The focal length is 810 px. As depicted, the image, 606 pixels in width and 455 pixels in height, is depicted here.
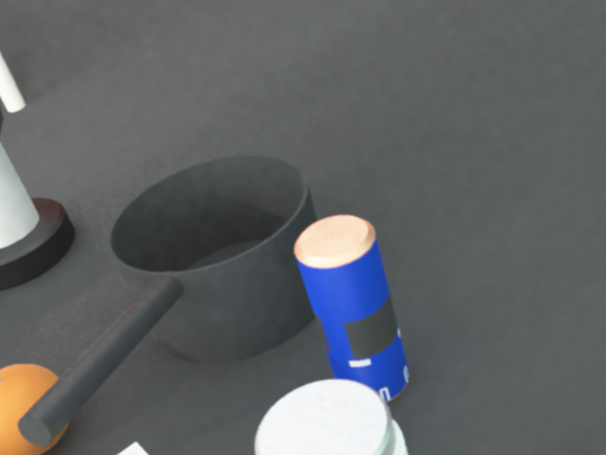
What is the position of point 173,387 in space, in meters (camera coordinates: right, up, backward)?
(-0.102, -0.126, -0.638)

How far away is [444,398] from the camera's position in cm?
55.7

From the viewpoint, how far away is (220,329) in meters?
0.626

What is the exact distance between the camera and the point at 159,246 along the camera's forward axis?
2.419 ft

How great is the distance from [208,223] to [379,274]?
283 millimetres

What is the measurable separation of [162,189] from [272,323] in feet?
0.575

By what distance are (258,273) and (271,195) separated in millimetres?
144

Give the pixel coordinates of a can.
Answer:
(353, 304)

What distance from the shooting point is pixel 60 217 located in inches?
33.41

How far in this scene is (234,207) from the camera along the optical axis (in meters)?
0.757

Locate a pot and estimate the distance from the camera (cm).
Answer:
(206, 299), 60.7 cm

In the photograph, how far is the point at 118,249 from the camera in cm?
67.5

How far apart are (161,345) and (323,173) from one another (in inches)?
10.87

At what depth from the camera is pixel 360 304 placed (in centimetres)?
51.3

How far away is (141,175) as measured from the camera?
959mm

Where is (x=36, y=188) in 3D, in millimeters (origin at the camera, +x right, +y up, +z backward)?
(-325, 47, -1000)
